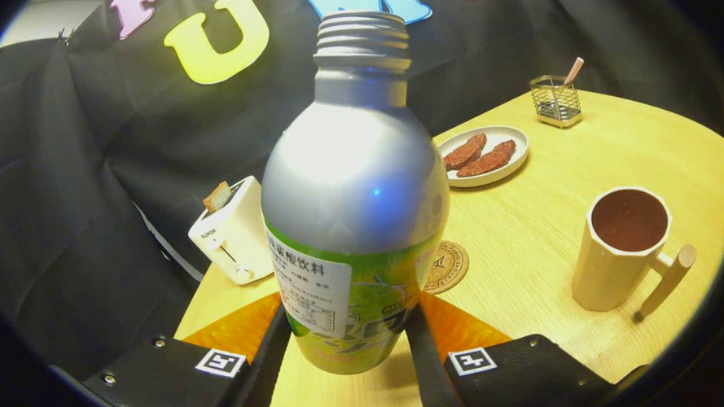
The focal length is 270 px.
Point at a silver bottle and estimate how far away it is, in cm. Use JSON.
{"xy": [354, 193], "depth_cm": 6.8}
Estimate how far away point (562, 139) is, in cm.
40.1
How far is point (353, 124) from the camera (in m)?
0.07
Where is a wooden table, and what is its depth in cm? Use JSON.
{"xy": [537, 250], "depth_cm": 25.5}
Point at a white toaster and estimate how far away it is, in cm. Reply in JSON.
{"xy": [232, 234], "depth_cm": 39.7}
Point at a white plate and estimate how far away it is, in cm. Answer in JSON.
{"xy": [521, 142], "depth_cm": 43.6}
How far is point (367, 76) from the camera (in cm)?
6.9
